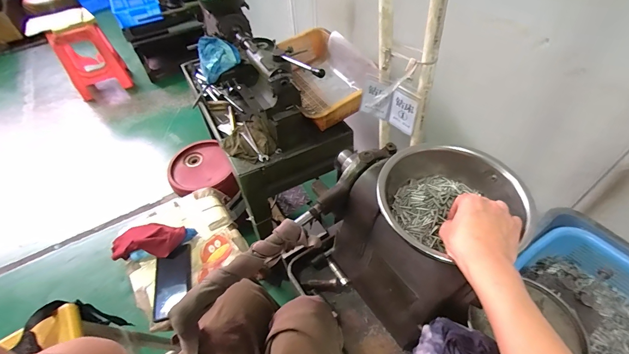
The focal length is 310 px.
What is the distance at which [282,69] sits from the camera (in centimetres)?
76.6

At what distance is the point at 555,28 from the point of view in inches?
24.36

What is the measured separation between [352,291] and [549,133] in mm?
561

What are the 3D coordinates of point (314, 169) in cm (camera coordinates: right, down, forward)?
(0.1, -2.5, 97.2)

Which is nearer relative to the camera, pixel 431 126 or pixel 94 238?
pixel 431 126

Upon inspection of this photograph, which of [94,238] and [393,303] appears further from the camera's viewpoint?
[94,238]

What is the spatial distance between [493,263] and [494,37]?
2.075ft

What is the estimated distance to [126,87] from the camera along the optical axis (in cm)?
232.9

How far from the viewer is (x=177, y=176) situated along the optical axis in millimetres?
1403

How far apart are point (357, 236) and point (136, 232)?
54.3 cm

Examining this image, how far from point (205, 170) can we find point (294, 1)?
84.5 centimetres

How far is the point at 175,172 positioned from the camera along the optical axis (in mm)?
1389

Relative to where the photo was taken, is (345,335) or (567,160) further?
(567,160)

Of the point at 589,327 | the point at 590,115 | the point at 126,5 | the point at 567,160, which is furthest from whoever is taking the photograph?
the point at 126,5

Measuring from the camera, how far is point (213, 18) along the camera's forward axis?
944mm

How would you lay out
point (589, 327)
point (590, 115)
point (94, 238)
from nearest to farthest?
point (589, 327) → point (590, 115) → point (94, 238)

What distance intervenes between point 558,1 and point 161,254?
97.5 cm

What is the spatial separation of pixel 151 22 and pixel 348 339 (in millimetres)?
2368

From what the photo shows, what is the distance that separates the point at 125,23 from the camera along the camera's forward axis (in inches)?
79.77

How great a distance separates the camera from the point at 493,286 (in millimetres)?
269

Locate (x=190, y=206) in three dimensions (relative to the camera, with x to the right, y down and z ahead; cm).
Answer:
(-32.8, 7.9, 82.5)

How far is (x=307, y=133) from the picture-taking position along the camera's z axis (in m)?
0.929

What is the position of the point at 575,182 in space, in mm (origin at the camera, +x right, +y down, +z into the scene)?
(585, 12, 699)
